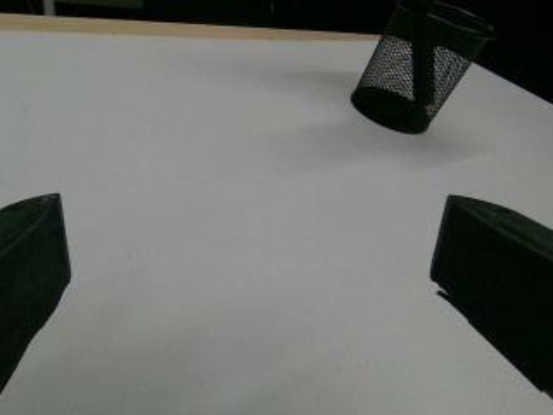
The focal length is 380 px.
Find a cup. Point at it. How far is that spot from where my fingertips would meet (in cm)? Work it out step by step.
Where the fingertips would meet: pixel (258, 232), depth ~ 11.4 cm
Cup: pixel (420, 70), depth ~ 32.3 cm
Forward = object depth - fingertip depth = 32.3 - 11.4 = 20.9 cm
Right of the fingertips ~ 15.9 cm
Down from the fingertips ~ -12.7 cm
Distance = sqrt(forward**2 + right**2 + down**2) = sqrt(20.9**2 + 15.9**2 + (-12.7)**2) = 29.2 cm
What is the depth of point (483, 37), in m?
0.30
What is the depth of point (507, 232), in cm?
7.5
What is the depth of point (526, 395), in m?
0.18
